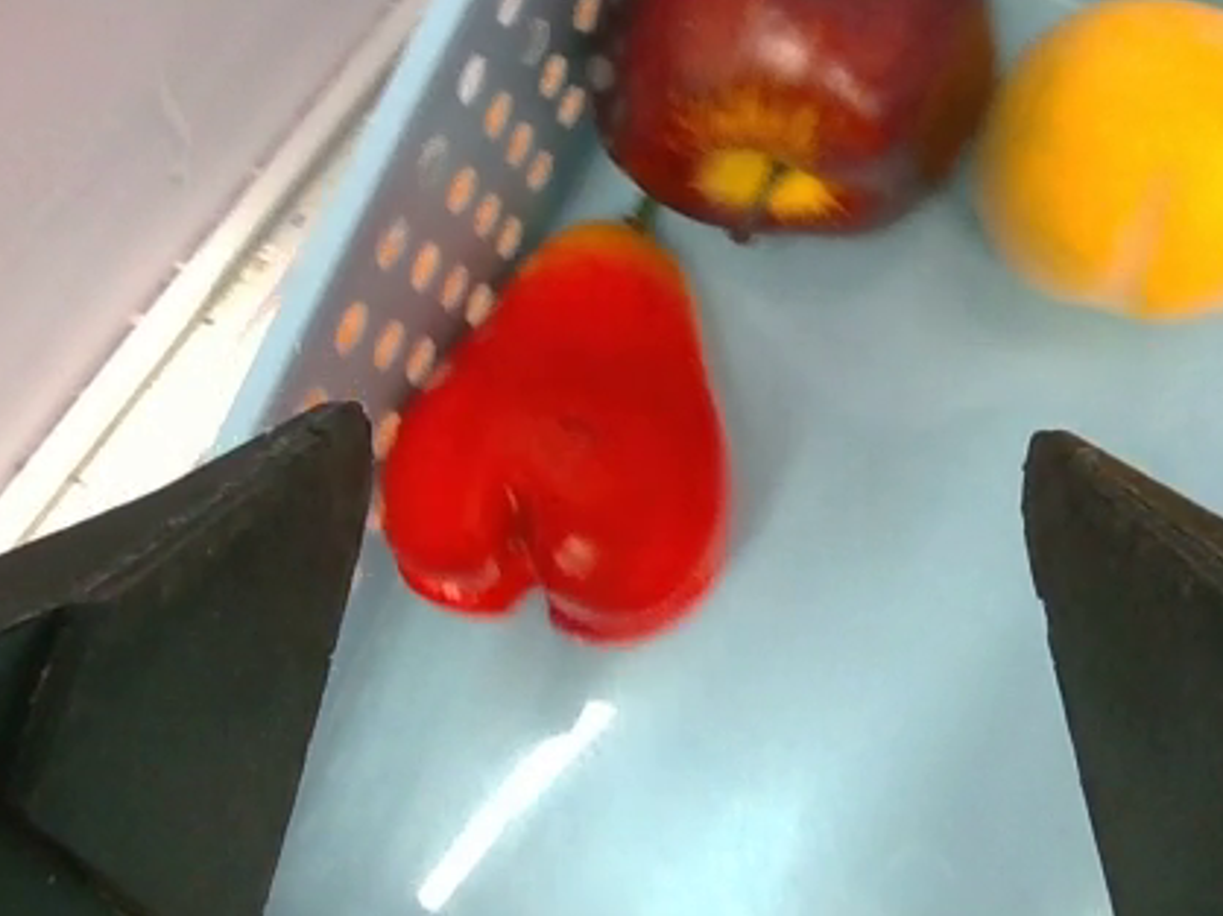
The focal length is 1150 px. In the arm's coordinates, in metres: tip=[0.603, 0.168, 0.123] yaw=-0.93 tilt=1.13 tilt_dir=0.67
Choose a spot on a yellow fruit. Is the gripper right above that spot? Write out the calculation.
Yellow fruit: at (1157, 150)
Where the gripper would land: (707, 486)
Error right in the image ≈ 0.074 m
Error up in the image ≈ 0.054 m
Image right, in the arm's axes = (cos(yaw), sin(yaw)) = (cos(-0.93), sin(-0.93)) = (0.598, -0.802)
Image up, in the arm's axes = (-sin(yaw), cos(yaw)) = (0.802, 0.598)
Move = error right × image right + error up × image up = 0.074 × (0.598, -0.802) + 0.054 × (0.802, 0.598) = (0.088, -0.027) m
Target = tip + move = (0.603, 0.168) + (0.088, -0.027) = (0.691, 0.141) m
Length of the move = √(0.088² + (-0.027)²) = 0.092 m
Lined up (within 0.02 m)? 0.092 ≥ 0.02, so no
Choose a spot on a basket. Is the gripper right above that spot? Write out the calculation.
Basket: at (811, 791)
Where the gripper would land: (707, 486)
Error right in the image ≈ 0.020 m
Error up in the image ≈ -0.055 m
Image right, in the arm's axes = (cos(yaw), sin(yaw)) = (cos(-0.93), sin(-0.93)) = (0.598, -0.802)
Image up, in the arm's axes = (-sin(yaw), cos(yaw)) = (0.802, 0.598)
Move = error right × image right + error up × image up = 0.020 × (0.598, -0.802) + (-0.055) × (0.802, 0.598) = (-0.032, -0.049) m
Target = tip + move = (0.603, 0.168) + (-0.032, -0.049) = (0.571, 0.119) m
Length of the move = √((-0.032)² + (-0.049)²) = 0.059 m
Lined up (within 0.02 m)? 0.059 ≥ 0.02, so no
